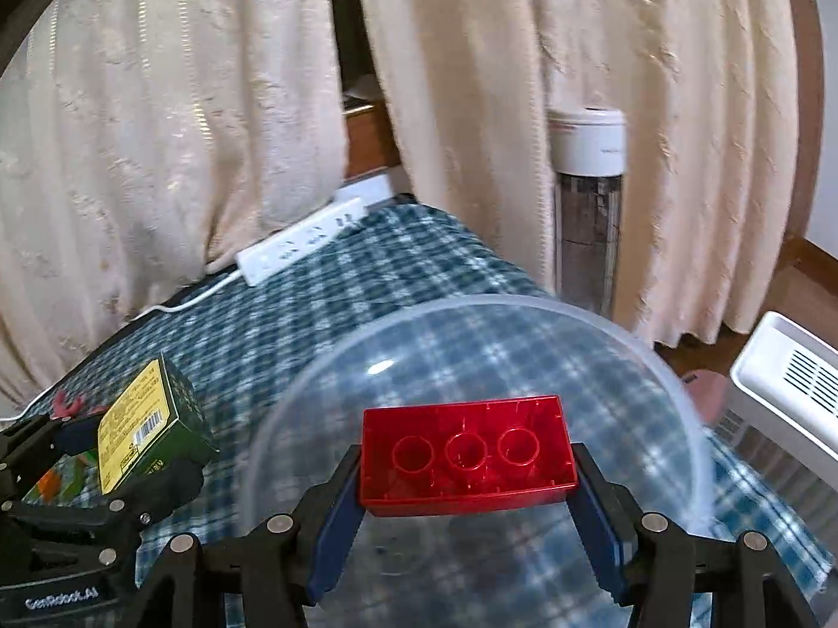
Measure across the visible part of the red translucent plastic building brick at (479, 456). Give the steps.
Actual size ≈ 6.3 cm
Endpoints: (359, 466), (572, 449)
Size in pixels = √((572 − 359)² + (466 − 449)²) = 214 px
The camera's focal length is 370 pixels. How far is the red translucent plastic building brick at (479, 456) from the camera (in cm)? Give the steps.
Distance from the camera = focal length × actual size / size in pixels = 370 × 6.3 / 214 = 10.9 cm
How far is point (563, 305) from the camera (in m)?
0.219
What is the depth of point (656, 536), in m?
0.067
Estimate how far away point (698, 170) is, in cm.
68.7
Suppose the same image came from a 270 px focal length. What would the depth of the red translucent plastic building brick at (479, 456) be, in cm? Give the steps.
Distance from the camera = focal length × actual size / size in pixels = 270 × 6.3 / 214 = 7.9 cm
